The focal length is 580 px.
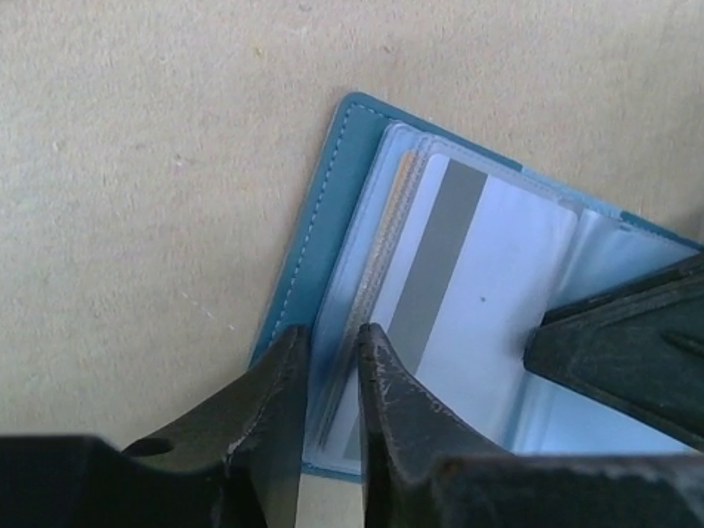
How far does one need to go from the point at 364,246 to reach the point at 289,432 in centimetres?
6.6

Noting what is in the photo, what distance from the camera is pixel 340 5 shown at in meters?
0.15

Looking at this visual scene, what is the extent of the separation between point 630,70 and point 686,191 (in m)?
0.05

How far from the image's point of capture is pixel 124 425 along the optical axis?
147 mm

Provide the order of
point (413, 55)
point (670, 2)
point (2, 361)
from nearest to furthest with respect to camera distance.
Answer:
point (2, 361) → point (413, 55) → point (670, 2)

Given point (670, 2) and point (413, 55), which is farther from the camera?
point (670, 2)

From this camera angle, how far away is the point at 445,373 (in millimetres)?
166

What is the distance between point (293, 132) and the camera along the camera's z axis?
150mm

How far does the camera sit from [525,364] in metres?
0.16

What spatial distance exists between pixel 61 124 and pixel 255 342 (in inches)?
2.79

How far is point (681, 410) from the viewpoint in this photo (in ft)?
0.48

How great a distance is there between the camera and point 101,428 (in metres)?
0.15

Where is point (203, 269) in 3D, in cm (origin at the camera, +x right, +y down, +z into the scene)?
(-3.8, 0.1, 14.8)

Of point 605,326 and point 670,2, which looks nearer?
point 605,326

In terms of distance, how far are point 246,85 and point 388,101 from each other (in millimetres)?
39

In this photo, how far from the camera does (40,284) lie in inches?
5.34

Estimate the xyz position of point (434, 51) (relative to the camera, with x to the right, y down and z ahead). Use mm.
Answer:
(23, -60, 159)

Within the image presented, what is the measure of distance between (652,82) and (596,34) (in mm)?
28

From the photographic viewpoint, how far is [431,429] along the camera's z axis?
8.1cm

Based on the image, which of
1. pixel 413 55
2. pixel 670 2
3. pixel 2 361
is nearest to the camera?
pixel 2 361

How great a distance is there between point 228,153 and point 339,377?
0.07m

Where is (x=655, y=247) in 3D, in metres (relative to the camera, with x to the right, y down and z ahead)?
(0.101, -0.005, 0.188)

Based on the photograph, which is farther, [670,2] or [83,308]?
[670,2]
